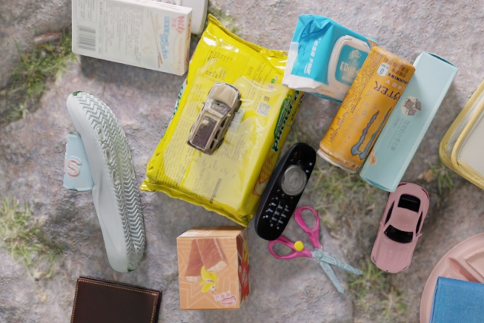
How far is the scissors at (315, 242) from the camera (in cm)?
91.3
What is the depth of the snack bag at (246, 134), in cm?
88.4
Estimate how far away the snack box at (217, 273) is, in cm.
88.9
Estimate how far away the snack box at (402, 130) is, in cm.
85.5
